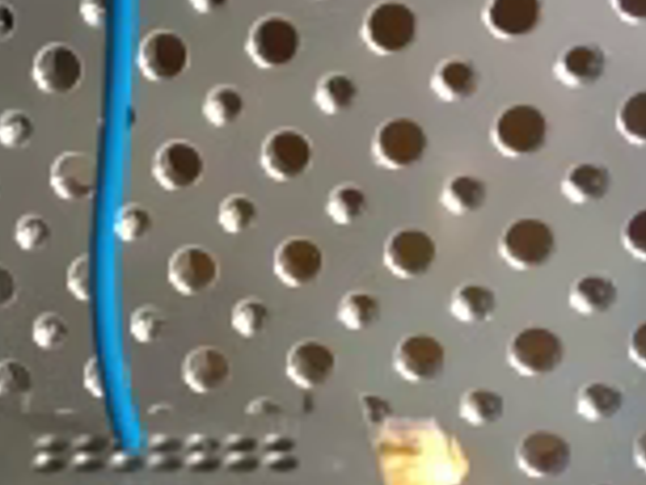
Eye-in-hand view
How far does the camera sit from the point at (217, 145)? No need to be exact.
9in.
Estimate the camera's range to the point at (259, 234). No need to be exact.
9in.
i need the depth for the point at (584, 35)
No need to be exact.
9in.
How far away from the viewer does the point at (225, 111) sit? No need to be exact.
9in.
